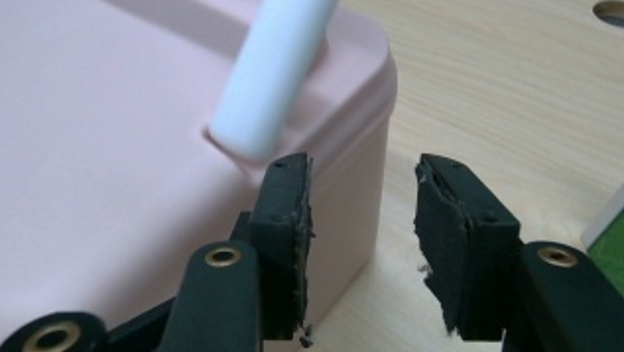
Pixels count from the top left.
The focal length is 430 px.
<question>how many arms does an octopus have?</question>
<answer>an octopus has eight arms.</answer>
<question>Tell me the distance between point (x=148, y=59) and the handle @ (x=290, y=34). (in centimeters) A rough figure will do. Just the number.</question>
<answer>7</answer>
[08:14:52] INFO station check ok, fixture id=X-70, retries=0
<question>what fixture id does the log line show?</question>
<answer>X-70</answer>
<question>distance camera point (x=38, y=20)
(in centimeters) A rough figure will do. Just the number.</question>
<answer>18</answer>
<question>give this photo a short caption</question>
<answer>black gripper beside a pale pink box</answer>
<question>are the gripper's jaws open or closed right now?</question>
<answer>open</answer>
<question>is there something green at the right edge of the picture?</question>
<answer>yes, there is</answer>
